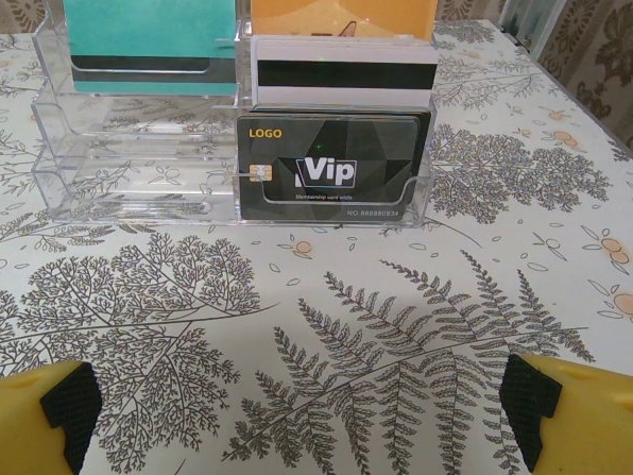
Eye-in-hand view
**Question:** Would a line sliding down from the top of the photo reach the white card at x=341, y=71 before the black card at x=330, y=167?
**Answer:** yes

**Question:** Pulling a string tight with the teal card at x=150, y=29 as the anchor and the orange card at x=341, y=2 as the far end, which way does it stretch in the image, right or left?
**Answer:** right

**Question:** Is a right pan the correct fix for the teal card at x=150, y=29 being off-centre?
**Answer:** no

